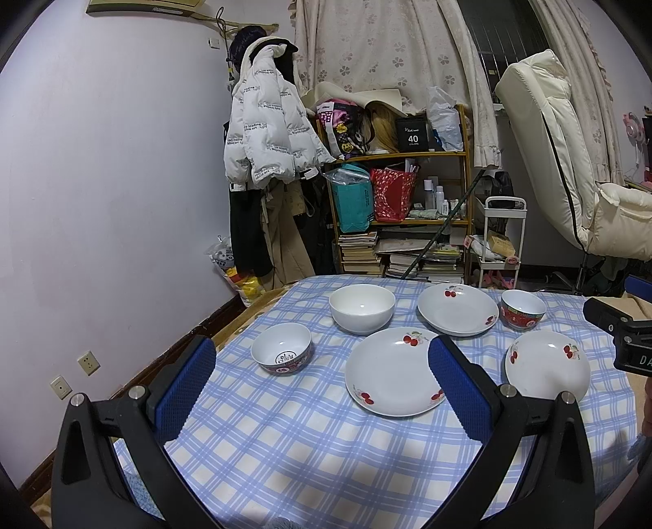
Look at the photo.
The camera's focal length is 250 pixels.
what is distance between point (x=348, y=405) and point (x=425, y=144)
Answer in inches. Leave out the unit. 42.4
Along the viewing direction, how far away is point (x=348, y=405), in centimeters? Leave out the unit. 34.7
